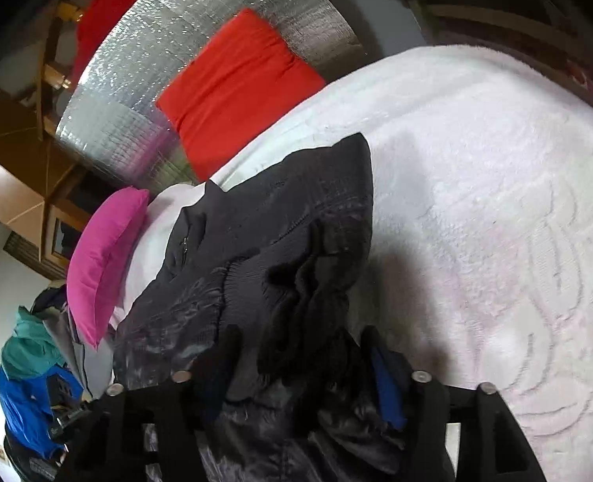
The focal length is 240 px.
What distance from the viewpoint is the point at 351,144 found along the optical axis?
0.178m

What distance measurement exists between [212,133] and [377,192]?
494 mm

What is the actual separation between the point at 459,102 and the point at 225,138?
48.4 centimetres

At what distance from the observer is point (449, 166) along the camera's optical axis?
0.527 feet

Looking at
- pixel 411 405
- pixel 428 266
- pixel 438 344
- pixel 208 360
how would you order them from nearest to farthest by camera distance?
1. pixel 411 405
2. pixel 208 360
3. pixel 438 344
4. pixel 428 266

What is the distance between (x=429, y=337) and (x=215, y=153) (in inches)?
22.19

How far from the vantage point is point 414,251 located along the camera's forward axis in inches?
5.90

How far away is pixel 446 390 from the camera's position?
0.058 metres

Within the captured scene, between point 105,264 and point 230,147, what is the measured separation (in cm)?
38.4

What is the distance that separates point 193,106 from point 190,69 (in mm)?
135

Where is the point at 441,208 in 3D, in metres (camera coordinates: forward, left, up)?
(0.150, -0.104, 0.026)

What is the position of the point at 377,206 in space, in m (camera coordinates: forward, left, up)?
(0.189, -0.066, 0.029)

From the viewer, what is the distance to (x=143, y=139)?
2.308ft

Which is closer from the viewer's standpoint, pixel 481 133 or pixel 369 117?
pixel 481 133

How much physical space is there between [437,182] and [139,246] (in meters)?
0.551

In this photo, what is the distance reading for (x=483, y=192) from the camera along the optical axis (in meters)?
0.133

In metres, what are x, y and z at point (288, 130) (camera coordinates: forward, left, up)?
(0.386, 0.015, 0.191)

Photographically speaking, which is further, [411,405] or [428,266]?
[428,266]

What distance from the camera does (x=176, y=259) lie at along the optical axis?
34.5 centimetres

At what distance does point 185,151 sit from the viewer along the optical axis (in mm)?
595

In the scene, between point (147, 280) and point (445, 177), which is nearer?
point (445, 177)

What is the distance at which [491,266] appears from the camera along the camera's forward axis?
110mm

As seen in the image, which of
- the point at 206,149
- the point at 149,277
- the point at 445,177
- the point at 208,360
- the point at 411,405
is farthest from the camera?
the point at 206,149
